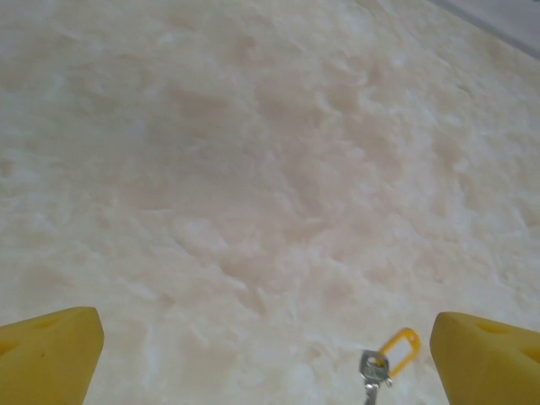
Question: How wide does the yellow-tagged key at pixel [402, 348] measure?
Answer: 0.025 m

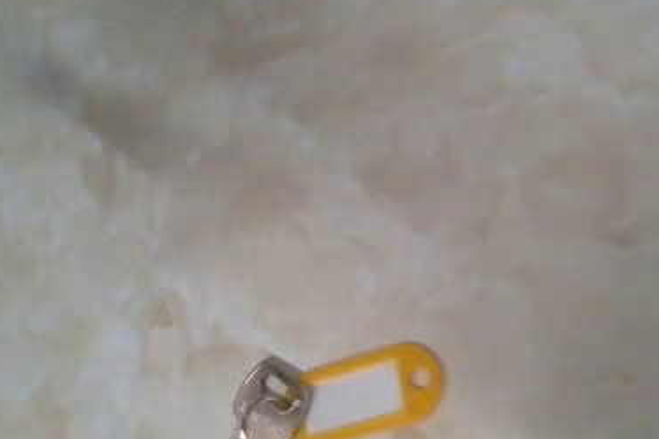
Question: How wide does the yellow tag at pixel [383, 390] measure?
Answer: 0.022 m

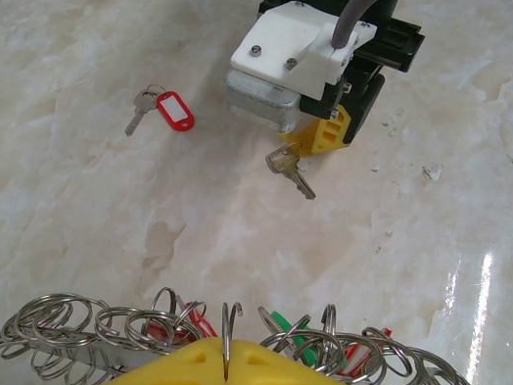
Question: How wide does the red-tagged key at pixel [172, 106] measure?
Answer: 0.022 m

